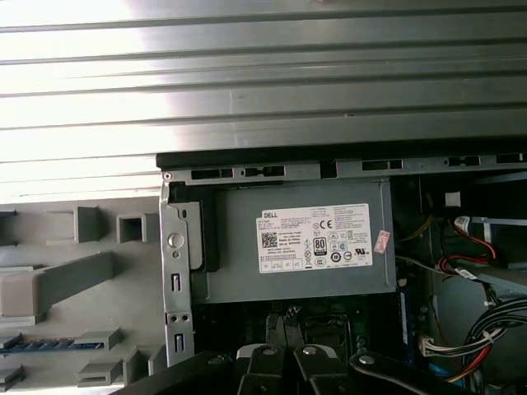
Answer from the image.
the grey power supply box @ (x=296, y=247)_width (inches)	3
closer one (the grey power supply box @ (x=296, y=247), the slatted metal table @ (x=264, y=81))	grey power supply box
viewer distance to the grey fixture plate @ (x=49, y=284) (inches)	10
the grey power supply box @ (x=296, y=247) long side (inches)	5
